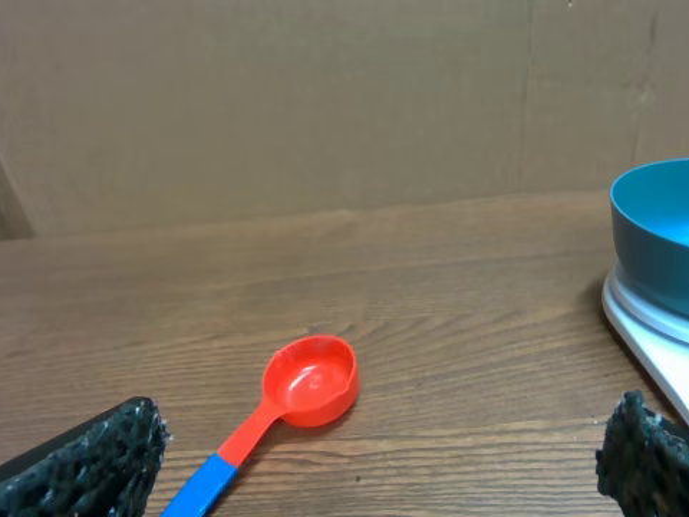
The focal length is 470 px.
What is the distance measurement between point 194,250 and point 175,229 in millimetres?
80

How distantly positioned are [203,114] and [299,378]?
369 mm

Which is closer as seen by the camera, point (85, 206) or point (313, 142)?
point (313, 142)

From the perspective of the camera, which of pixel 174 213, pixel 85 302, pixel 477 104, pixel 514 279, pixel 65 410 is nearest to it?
pixel 65 410

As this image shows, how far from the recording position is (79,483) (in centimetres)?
7.5

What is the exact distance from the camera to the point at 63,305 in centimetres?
48.9

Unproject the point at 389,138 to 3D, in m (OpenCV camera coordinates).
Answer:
(0.056, -0.145, 0.563)

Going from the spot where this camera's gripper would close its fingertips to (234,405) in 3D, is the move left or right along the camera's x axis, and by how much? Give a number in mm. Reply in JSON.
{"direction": "left", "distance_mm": 85}

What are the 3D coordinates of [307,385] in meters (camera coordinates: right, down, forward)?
(-0.024, 0.086, 0.321)

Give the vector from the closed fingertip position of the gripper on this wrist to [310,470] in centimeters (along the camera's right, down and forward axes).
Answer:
(-2.8, 9.2, 18.5)

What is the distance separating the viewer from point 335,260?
0.50 meters

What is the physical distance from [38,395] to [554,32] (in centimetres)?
60.0

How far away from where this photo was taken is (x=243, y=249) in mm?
549

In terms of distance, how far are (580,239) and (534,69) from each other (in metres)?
0.21

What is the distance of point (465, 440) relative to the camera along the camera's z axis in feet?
0.92

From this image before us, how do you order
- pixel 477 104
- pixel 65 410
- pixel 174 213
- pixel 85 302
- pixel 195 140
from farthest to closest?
1. pixel 174 213
2. pixel 195 140
3. pixel 477 104
4. pixel 85 302
5. pixel 65 410

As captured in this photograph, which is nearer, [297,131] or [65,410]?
[65,410]

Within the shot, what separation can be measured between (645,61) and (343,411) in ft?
1.71

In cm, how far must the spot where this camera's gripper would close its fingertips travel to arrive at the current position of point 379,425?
21.9

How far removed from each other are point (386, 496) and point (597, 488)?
0.12 meters

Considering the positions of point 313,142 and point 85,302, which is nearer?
point 85,302

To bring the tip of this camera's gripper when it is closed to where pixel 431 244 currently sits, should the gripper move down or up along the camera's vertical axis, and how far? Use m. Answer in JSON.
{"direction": "up", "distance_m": 0.049}

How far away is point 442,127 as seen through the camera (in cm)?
55.4

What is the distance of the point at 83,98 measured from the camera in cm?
55.8

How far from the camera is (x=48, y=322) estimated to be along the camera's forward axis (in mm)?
466

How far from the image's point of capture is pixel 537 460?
0.26 metres

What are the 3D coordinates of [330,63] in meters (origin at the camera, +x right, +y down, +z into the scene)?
(-0.014, -0.218, 0.526)
